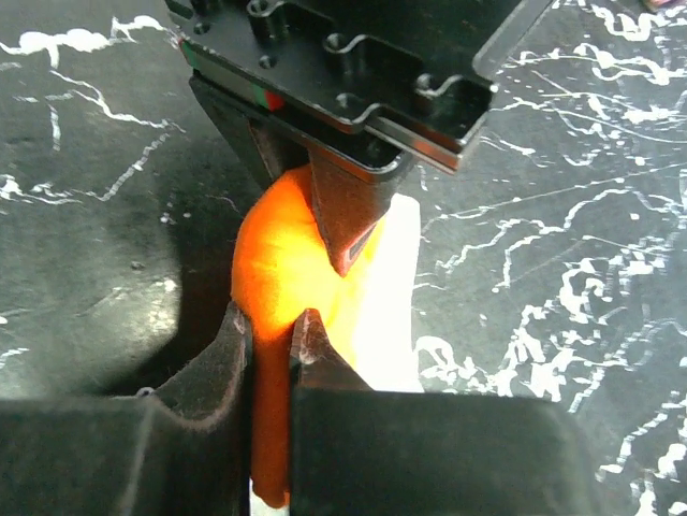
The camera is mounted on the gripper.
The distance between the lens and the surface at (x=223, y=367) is 9 centimeters.
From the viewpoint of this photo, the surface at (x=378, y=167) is 10 centimeters away.
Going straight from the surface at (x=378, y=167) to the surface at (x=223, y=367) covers 5 centimeters.
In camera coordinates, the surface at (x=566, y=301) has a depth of 28 centimeters.
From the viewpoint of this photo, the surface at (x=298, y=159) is 14 centimeters away.
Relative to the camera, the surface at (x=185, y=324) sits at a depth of 16 centimeters.
